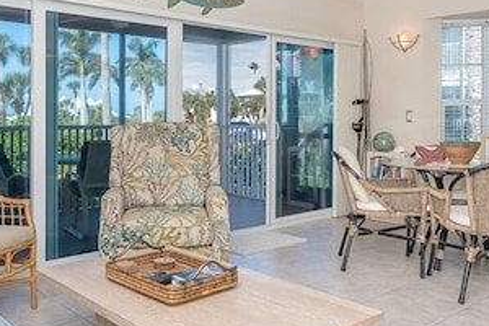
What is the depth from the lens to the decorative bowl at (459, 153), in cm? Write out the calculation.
Edge pixels: (438, 146), (480, 146)
Physical span across the line of sight: about 33.2 cm
Span in the image = 480 - 438 = 42 px
Focal length: about 540 px
Distance = focal length * physical span / span in the image = 540 * 33.2 / 42 = 426.9 cm
